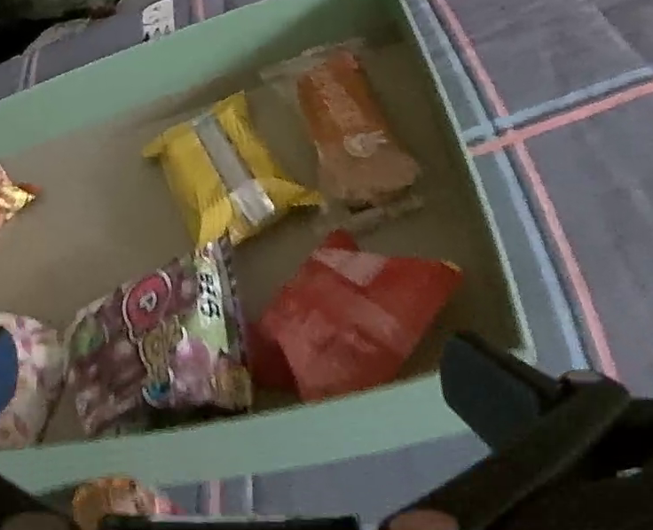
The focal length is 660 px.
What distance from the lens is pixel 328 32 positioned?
0.361 metres

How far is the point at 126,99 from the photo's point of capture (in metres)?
0.382

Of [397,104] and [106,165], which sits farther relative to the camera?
[106,165]

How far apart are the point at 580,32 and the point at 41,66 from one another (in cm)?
41.4

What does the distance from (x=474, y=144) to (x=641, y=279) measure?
0.110m

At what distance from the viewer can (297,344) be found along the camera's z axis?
252mm

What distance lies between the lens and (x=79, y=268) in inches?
13.67

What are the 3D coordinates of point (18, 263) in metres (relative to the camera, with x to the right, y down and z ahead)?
(-0.182, 0.003, 0.363)

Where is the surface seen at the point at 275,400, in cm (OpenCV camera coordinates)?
(-1.9, 5.4, 25.8)

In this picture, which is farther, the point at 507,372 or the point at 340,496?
the point at 340,496

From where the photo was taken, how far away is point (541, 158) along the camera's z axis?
0.999 ft

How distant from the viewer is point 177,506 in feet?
0.853

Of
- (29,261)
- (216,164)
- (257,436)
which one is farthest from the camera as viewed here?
(29,261)

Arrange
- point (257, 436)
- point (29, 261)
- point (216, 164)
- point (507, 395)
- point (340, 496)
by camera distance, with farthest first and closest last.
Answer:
1. point (29, 261)
2. point (216, 164)
3. point (340, 496)
4. point (257, 436)
5. point (507, 395)

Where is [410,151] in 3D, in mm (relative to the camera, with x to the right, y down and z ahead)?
(40, -52, 303)

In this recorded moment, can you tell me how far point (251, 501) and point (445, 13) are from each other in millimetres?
298

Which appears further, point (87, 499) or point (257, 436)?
point (87, 499)

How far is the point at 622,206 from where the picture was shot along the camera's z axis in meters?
0.276

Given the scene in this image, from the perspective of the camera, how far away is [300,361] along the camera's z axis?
249 millimetres

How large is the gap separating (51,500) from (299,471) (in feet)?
0.378

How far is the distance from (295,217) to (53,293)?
0.141 m

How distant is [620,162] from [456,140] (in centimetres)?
9.3

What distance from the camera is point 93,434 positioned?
0.257 m
